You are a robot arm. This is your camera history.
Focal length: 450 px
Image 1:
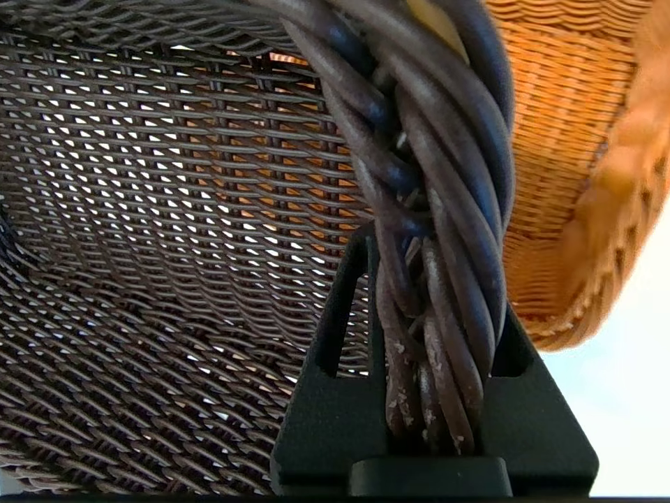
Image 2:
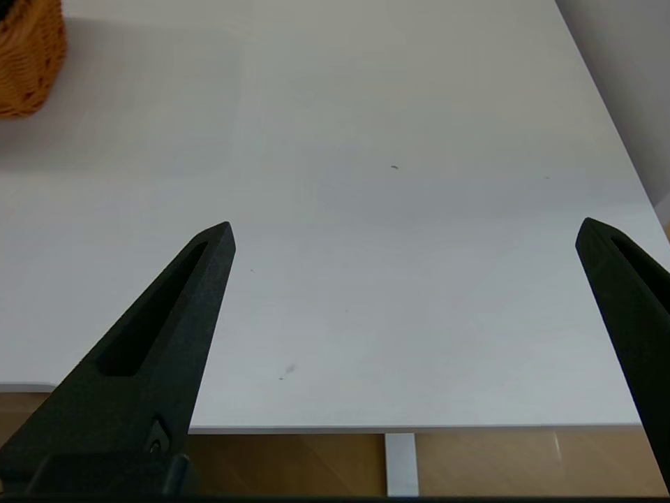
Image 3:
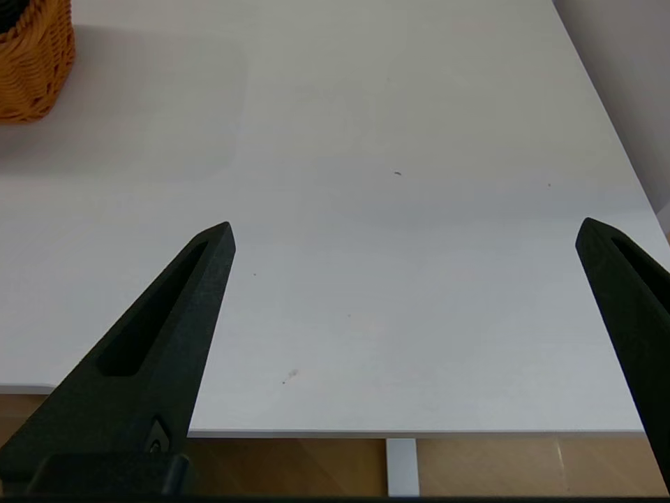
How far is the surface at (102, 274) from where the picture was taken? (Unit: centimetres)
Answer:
31.5 centimetres
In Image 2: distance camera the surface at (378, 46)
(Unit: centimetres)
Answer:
47.9 centimetres
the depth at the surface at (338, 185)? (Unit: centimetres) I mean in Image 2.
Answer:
36.7 centimetres
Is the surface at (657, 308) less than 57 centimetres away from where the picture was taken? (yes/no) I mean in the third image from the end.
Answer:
Yes
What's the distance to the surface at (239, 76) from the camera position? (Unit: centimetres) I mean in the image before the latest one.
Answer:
43.8 centimetres
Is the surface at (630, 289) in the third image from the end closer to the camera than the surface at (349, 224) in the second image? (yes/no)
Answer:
Yes
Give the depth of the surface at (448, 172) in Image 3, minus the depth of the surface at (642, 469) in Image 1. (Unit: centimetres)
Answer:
10.4 centimetres
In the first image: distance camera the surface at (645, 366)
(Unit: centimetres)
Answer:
27.5 centimetres
